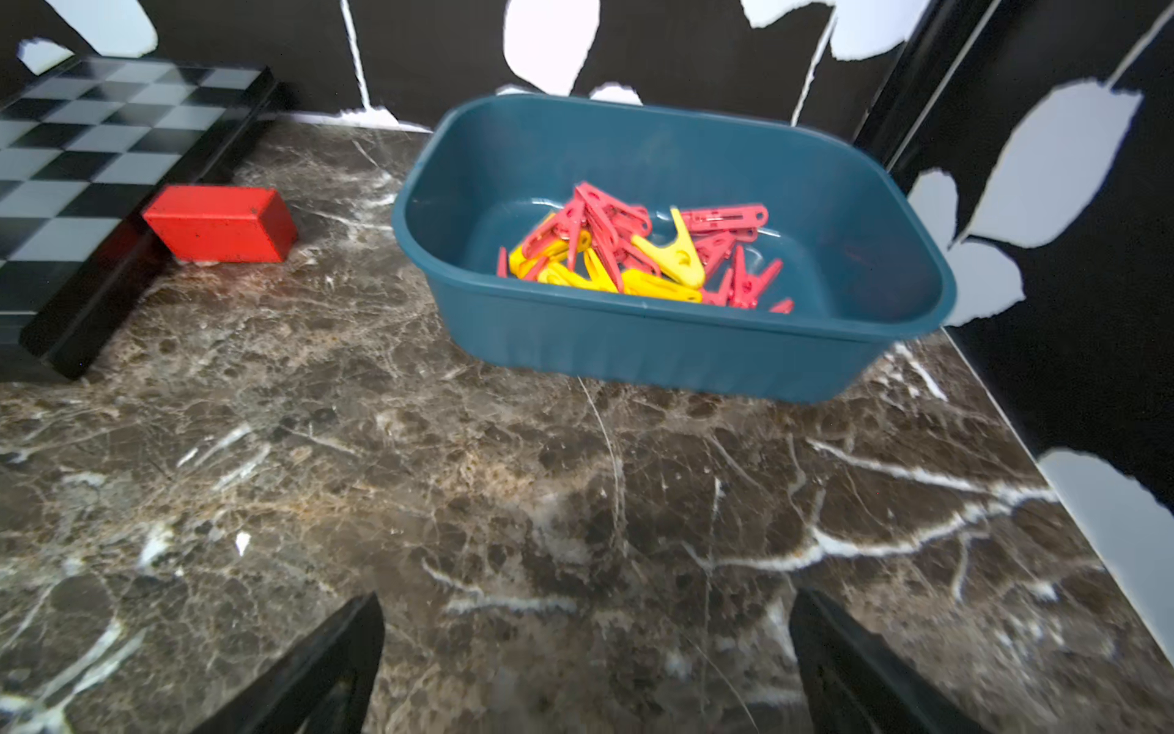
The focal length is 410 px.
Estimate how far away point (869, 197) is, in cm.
23.6
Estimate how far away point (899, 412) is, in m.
0.222
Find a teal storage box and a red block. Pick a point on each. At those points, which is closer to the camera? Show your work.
Teal storage box: at (507, 156), depth ≈ 26.7 cm
Red block: at (214, 222), depth ≈ 22.4 cm
Depths: 22.4 < 26.7
Closer to the camera: red block
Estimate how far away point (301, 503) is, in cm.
16.9
